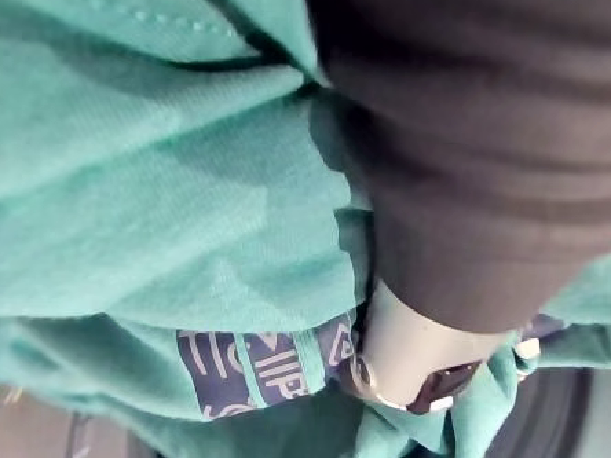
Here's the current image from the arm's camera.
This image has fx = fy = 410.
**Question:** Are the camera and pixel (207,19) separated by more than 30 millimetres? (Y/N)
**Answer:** Y

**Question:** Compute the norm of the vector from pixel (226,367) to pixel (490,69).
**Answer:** A string stretched from pixel (226,367) to pixel (490,69) would measure 76 millimetres.

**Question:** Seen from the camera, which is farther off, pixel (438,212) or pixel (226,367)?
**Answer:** Of pixel (438,212) and pixel (226,367), the more remote from the camera is pixel (226,367).

